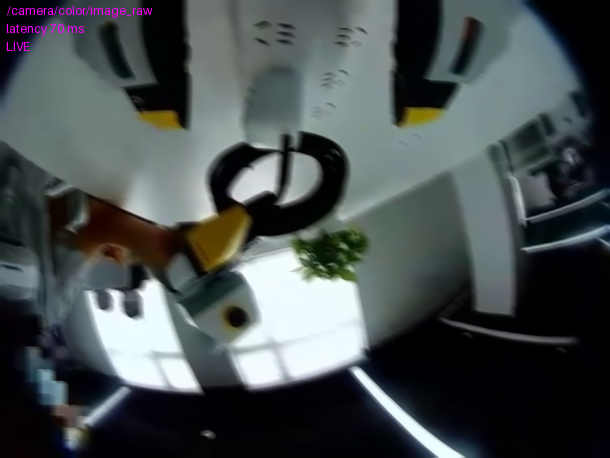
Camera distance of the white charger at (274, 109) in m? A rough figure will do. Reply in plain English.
Its depth is about 0.1 meters.

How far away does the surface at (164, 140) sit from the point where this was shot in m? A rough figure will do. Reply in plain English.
Around 0.2 meters.

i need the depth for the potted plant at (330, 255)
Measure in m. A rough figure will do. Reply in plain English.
Maybe 0.9 meters.

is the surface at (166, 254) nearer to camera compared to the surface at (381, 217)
Yes

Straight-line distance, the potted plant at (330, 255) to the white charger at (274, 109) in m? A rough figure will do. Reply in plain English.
Estimated: 0.8 meters.

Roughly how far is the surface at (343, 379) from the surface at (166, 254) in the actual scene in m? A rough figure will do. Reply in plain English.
It comes to 2.9 meters.

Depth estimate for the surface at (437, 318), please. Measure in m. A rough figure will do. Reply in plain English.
I'd say 2.3 meters.

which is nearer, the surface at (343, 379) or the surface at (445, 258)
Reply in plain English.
It's the surface at (343, 379).

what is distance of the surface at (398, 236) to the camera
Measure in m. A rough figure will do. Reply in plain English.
Somewhere near 2.4 meters.

